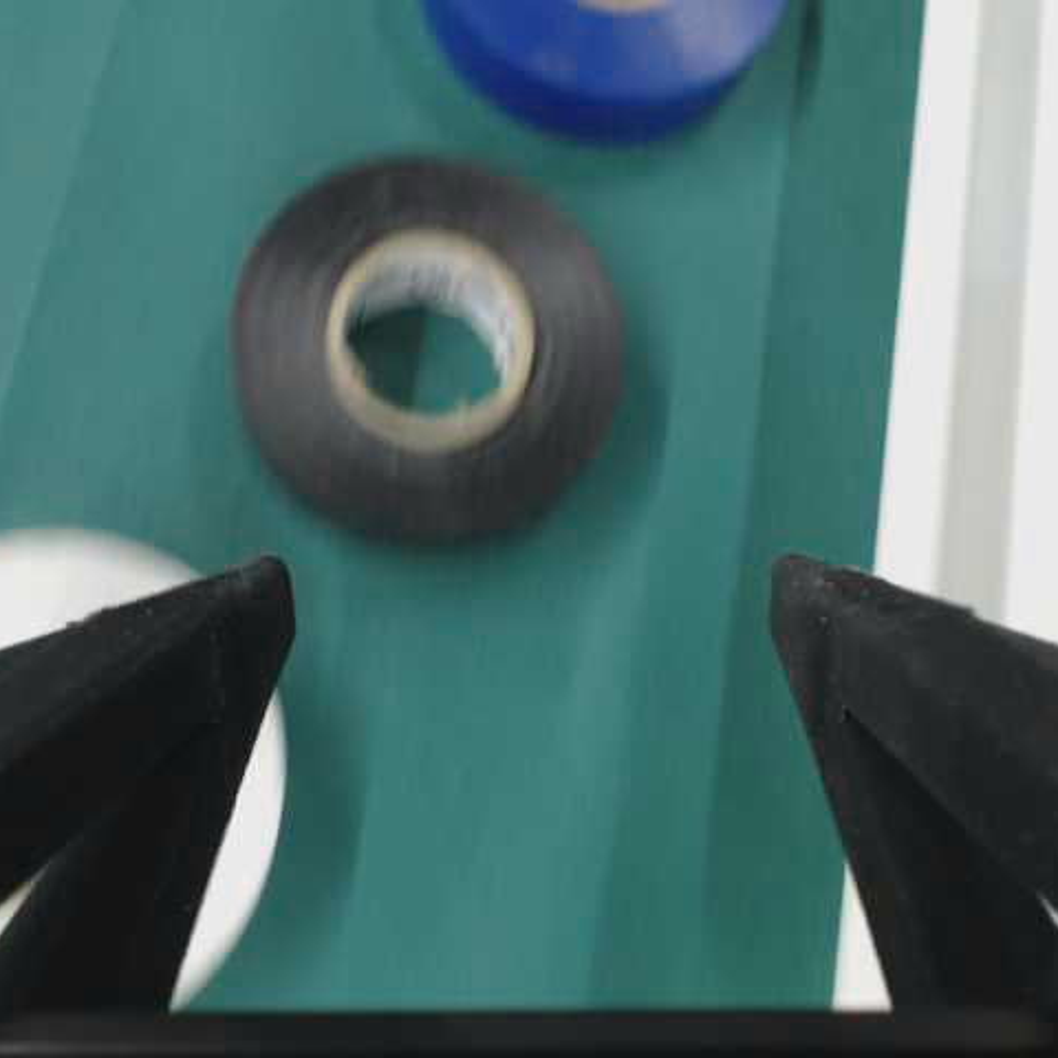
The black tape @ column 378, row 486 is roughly 0.069m across.
